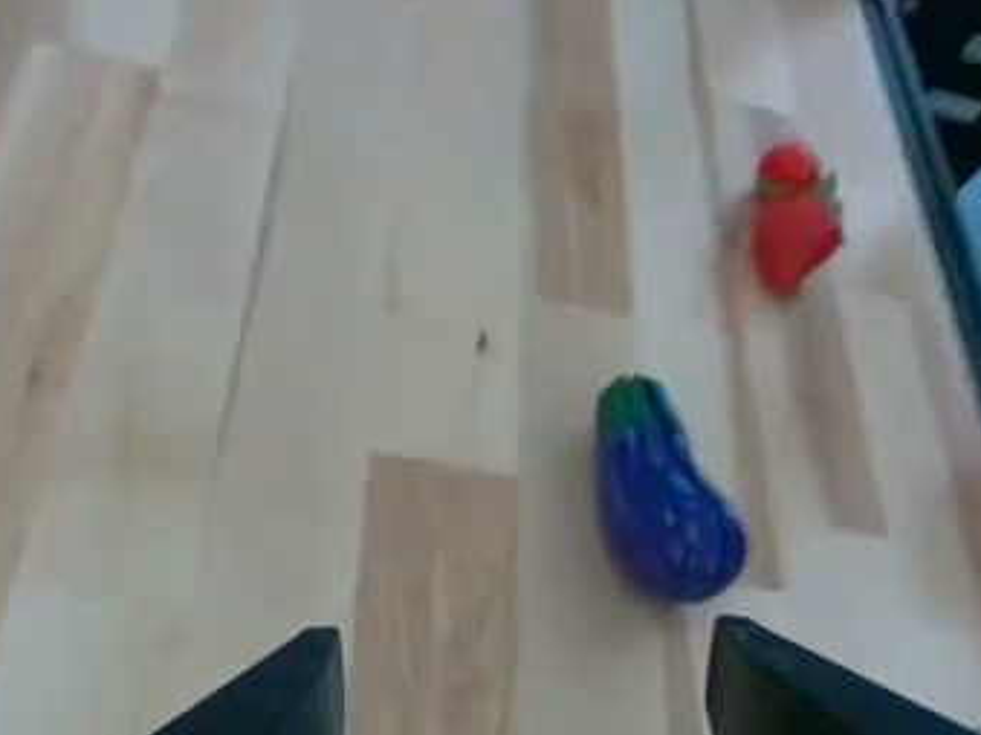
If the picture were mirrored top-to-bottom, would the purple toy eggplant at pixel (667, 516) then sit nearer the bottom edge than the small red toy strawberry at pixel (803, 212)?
no
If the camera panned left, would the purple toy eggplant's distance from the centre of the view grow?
yes
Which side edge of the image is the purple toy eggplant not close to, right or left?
left
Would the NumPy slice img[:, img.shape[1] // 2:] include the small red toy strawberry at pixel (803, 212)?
yes
